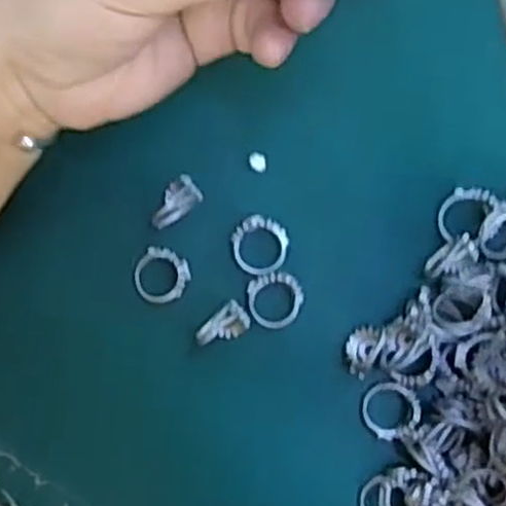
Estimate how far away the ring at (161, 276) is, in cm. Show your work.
Edges: (161, 246), (161, 306)
Real span ≈ 2.4 cm
Span in the image = 306 - 246 = 60 px
Focal length ≈ 760 px
Depth = focal length · real span / span in the image = 760 · 2.4 / 60 = 30.4 cm
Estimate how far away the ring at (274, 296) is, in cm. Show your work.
Edges: (275, 270), (275, 330)
Real span ≈ 2.4 cm
Span in the image = 330 - 270 = 60 px
Depth = focal length · real span / span in the image = 760 · 2.4 / 60 = 30.4 cm
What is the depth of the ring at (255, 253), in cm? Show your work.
Edges: (258, 214), (258, 276)
Real span ≈ 2.5 cm
Span in the image = 276 - 214 = 62 px
Depth = focal length · real span / span in the image = 760 · 2.5 / 62 = 30.6 cm
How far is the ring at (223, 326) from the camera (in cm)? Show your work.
Edges: (199, 346), (243, 307)
Real span ≈ 2.4 cm
Span in the image = √((243 - 199)² + (346 - 307)²) = 59 px
Depth = focal length · real span / span in the image = 760 · 2.4 / 59 = 30.9 cm
